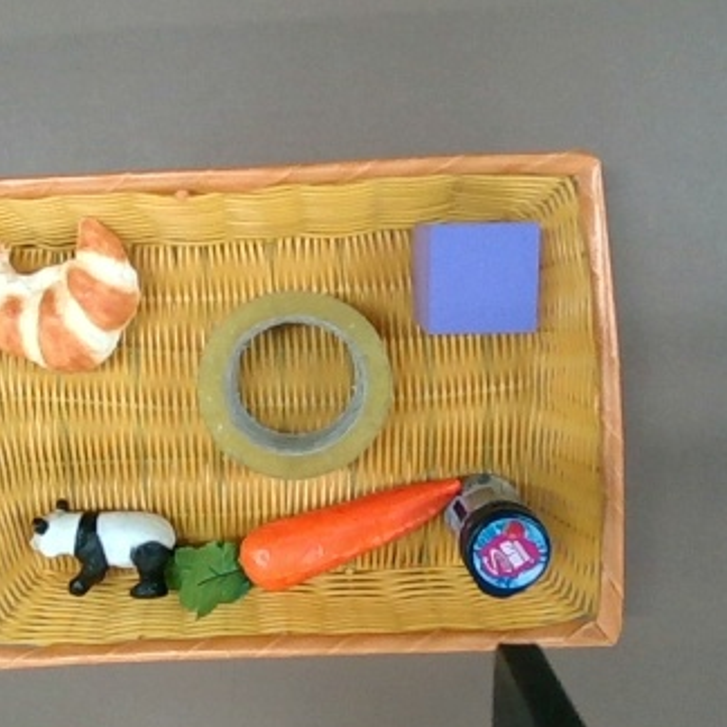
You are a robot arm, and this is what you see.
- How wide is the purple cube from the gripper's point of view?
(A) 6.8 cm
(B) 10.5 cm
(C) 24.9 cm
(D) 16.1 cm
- (A) 6.8 cm
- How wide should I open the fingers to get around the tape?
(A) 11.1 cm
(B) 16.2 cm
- (A) 11.1 cm
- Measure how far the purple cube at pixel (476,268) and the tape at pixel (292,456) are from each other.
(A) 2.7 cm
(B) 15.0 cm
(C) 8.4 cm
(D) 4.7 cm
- (B) 15.0 cm
